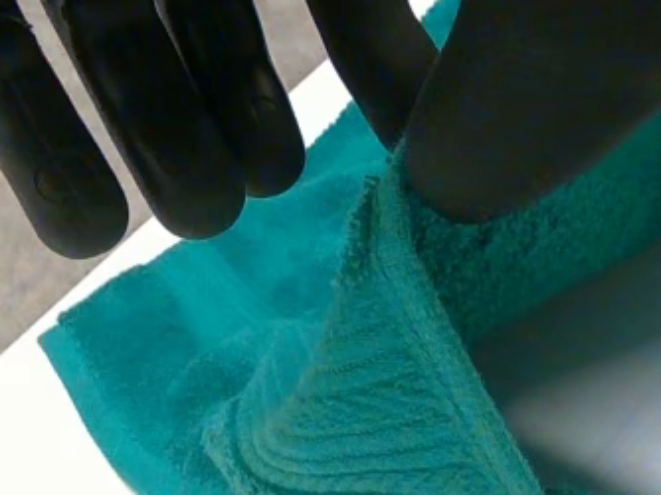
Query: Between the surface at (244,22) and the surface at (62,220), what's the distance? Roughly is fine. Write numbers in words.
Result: fifty millimetres
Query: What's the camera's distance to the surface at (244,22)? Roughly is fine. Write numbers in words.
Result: one hundred forty millimetres
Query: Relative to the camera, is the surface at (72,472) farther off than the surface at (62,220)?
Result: yep
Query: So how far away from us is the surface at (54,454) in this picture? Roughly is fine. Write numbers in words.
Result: three hundred ninety-six millimetres
